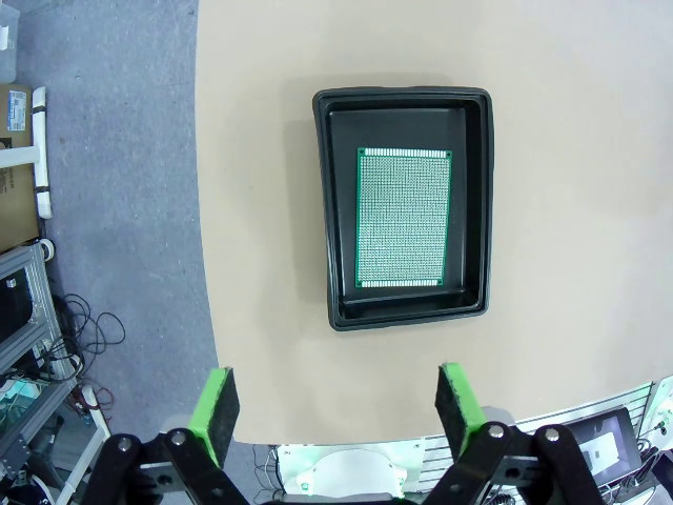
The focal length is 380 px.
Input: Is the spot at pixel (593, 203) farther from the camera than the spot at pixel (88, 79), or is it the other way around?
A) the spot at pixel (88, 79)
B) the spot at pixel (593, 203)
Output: A) the spot at pixel (88, 79)
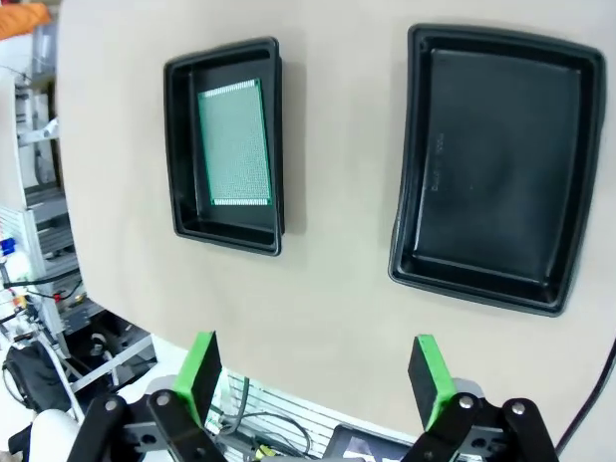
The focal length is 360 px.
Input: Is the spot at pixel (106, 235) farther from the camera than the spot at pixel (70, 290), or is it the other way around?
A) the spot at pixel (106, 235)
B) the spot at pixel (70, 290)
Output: B) the spot at pixel (70, 290)
